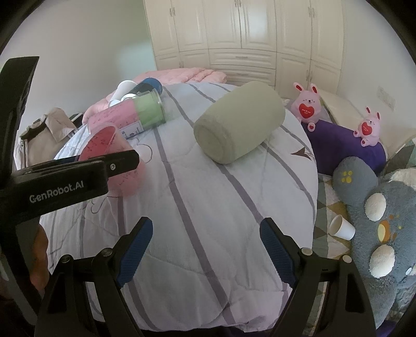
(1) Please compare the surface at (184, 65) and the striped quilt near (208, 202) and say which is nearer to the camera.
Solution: That's the striped quilt near (208, 202).
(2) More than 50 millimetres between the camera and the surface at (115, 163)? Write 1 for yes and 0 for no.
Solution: 1
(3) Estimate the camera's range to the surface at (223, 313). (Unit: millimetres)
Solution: Roughly 89 millimetres.
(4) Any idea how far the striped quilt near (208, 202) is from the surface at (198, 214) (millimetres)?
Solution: It comes to 16 millimetres.
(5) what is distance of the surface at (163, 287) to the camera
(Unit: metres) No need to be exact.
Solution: Estimated at 0.10 metres.
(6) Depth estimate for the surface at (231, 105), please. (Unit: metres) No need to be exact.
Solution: The depth is 0.16 metres.
